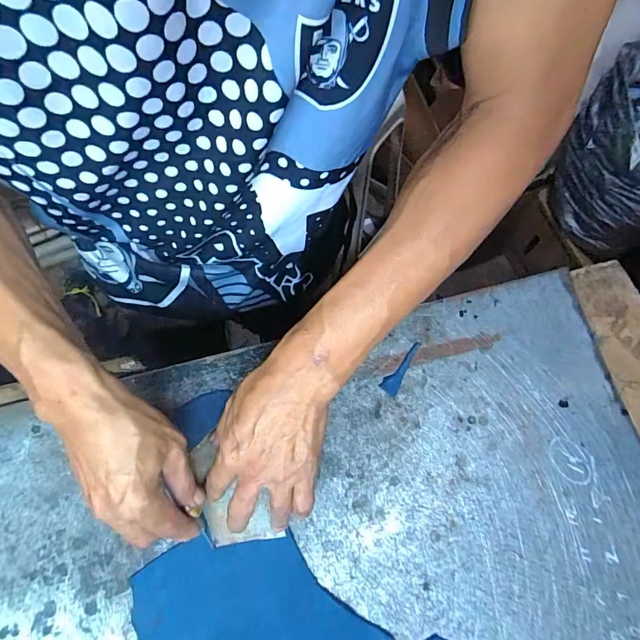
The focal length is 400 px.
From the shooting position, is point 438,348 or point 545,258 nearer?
point 438,348

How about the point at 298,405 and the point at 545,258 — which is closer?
the point at 298,405

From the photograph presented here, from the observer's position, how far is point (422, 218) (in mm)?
263

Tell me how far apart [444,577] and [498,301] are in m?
0.274

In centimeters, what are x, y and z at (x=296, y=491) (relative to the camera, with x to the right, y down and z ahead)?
(-1.8, 13.1, 30.5)

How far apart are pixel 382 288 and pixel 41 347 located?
232 mm

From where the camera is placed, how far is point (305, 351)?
282 millimetres

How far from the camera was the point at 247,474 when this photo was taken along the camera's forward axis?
0.296 m

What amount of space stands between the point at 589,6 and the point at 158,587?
1.605 ft

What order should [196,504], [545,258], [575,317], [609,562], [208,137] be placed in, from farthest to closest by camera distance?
1. [545,258]
2. [575,317]
3. [609,562]
4. [196,504]
5. [208,137]

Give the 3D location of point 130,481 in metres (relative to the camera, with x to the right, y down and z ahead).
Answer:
(-0.129, 0.110, 0.270)

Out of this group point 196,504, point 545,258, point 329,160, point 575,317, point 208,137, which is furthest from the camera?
point 545,258

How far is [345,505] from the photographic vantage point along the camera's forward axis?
368 mm

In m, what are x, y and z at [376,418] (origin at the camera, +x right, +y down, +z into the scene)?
(0.055, 0.096, 0.393)

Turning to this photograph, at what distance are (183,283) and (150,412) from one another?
0.703 feet

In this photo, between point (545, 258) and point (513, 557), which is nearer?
point (513, 557)

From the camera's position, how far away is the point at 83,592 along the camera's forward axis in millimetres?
334

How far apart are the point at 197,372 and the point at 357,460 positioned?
0.582ft

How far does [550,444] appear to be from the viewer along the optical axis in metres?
0.392

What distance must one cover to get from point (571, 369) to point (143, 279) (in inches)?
18.90

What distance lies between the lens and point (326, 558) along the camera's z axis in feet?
1.162

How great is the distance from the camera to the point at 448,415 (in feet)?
1.303

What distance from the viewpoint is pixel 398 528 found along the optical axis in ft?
1.197
